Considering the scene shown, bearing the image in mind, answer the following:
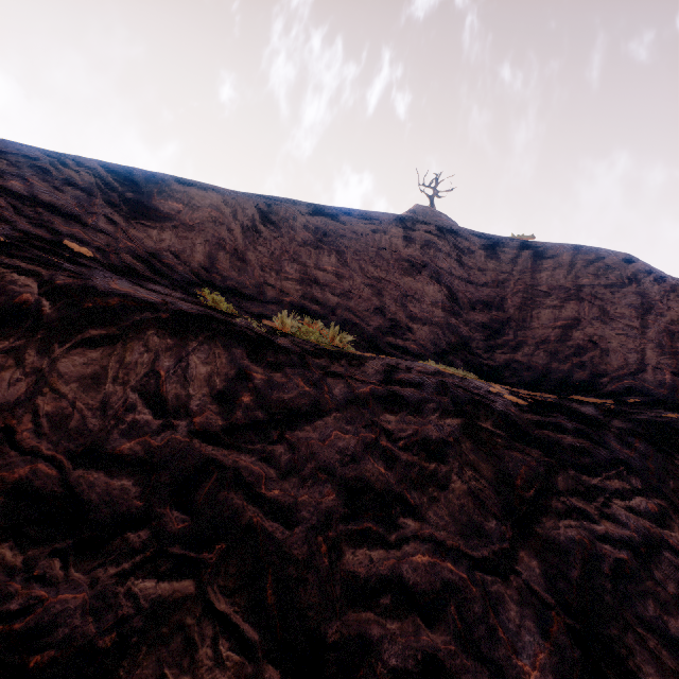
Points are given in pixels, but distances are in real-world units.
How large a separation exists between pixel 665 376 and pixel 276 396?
8.30m

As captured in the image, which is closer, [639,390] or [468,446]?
[468,446]

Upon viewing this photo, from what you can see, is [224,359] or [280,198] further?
[280,198]

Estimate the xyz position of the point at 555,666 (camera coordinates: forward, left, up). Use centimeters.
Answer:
(236, -150, -227)

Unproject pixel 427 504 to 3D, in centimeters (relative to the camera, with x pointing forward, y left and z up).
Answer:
(324, -84, -157)

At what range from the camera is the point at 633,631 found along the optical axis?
271 centimetres

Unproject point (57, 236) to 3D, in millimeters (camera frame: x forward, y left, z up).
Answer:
(4516, 3747, 1376)

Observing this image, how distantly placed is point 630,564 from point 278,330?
15.6ft

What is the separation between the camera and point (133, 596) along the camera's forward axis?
2031mm

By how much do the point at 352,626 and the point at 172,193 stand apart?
7.87 m

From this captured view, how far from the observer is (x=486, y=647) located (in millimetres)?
2354

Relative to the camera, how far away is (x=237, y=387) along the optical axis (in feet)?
11.8

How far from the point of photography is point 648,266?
987cm

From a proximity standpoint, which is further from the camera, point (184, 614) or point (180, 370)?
point (180, 370)

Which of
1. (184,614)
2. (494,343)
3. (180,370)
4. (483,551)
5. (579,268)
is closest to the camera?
(184,614)

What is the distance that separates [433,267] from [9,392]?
9564 millimetres

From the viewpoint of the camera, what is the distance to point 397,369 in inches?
202

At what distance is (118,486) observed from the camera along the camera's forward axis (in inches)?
98.2

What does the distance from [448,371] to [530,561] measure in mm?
2986

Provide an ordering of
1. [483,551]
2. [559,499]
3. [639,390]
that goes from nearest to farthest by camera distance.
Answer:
[483,551] → [559,499] → [639,390]

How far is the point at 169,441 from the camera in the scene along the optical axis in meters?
2.89

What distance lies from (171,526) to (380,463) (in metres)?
1.95

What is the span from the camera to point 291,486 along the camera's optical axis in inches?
118
